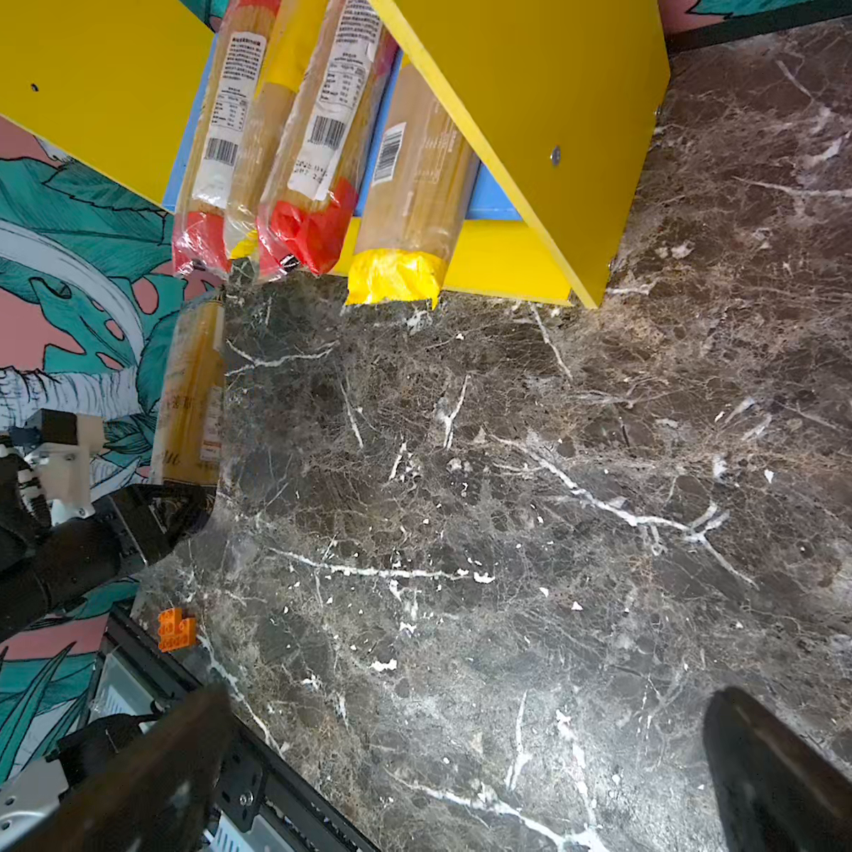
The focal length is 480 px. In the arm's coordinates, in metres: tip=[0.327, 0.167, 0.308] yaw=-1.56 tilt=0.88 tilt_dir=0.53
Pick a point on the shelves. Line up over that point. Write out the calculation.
Shelves: pixel (527, 96)
Going straight down, the gripper lands at: (679, 618)
Gap right in the image ≈ -0.023 m
Gap up in the image ≈ 0.255 m
Image right, in the arm's axes = (cos(yaw), sin(yaw)) = (cos(-1.56), sin(-1.56)) = (0.011, -1.000)
Image up, in the arm's axes = (-sin(yaw), cos(yaw)) = (1.000, 0.011)
Move = gap right × image right + gap up × image up = -0.023 × (0.011, -1.000) + 0.255 × (1.000, 0.011) = (0.255, 0.026) m
Target = tip + move = (0.327, 0.167) + (0.255, 0.026) = (0.582, 0.193) m
Distance to move = √(0.255² + 0.026²) = 0.256 m
Lined up before moving (within 0.02 m)? 0.256 ≥ 0.02, so no
